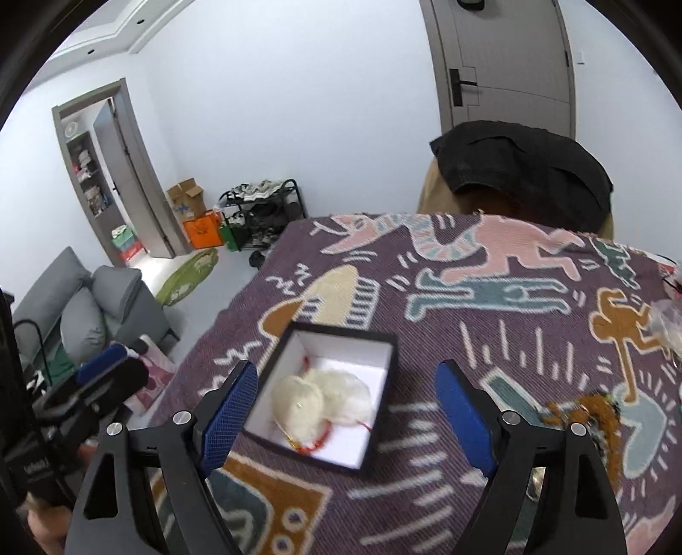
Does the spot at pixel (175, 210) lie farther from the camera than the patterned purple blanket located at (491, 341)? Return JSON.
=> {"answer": true}
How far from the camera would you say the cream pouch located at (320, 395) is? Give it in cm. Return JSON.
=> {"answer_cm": 20.7}
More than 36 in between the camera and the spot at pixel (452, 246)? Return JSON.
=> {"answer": false}
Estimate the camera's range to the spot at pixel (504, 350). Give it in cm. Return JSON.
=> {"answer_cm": 23.0}
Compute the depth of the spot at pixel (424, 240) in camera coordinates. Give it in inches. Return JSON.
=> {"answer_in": 16.2}
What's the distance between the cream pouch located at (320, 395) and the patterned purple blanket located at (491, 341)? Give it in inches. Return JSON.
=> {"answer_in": 7.3}
